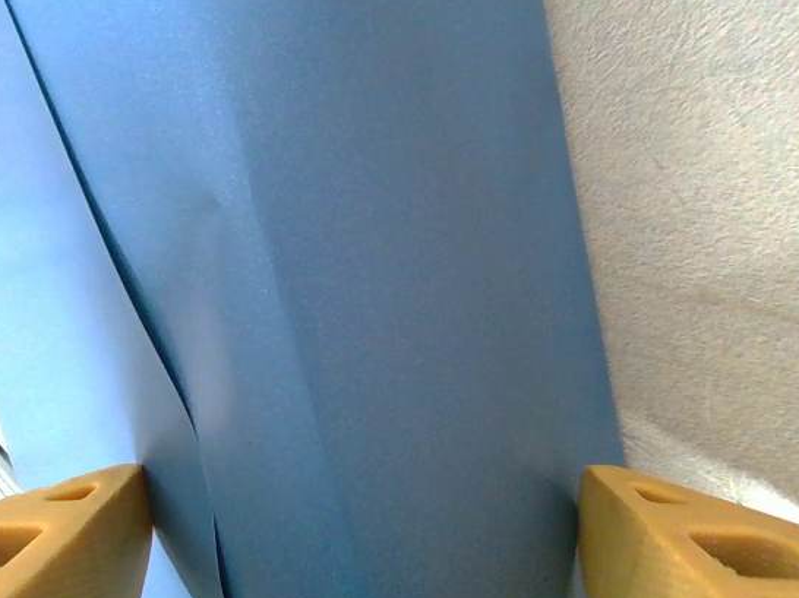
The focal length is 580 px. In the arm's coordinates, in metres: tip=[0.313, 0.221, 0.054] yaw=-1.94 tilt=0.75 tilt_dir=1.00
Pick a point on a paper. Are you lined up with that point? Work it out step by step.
Paper: pixel (381, 231)
Where the gripper would land if lowered straight down: (366, 493)
Error right in the image ≈ 0.004 m
Error up in the image ≈ 0.045 m
Image right, in the arm's axes = (cos(yaw), sin(yaw)) = (cos(-1.94), sin(-1.94)) = (-0.361, -0.933)
Image up, in the arm's axes = (-sin(yaw), cos(yaw)) = (0.933, -0.361)
Move = error right × image right + error up × image up = 0.004 × (-0.361, -0.933) + 0.045 × (0.933, -0.361) = (0.041, -0.020) m
New position = tip + move = (0.313, 0.221) + (0.041, -0.020) = (0.354, 0.201) m
Length of the move = √(0.041² + (-0.020)²) = 0.046 m
Lined up (within 0.02 m)? 0.046 ≥ 0.02, so no
